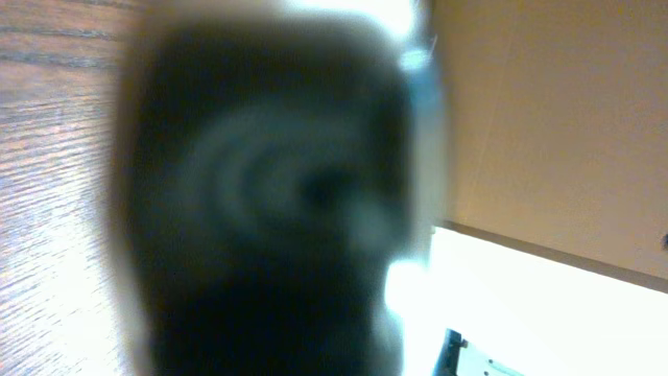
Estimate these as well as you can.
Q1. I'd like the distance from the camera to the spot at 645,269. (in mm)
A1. 752

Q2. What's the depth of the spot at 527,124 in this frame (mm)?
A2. 738

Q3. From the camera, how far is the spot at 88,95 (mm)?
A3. 121

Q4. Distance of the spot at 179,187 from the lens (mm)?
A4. 166

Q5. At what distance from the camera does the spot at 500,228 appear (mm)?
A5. 841

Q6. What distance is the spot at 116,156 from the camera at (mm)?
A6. 135

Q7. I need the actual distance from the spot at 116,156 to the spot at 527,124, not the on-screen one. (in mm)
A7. 800

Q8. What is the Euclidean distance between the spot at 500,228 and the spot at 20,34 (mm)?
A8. 909

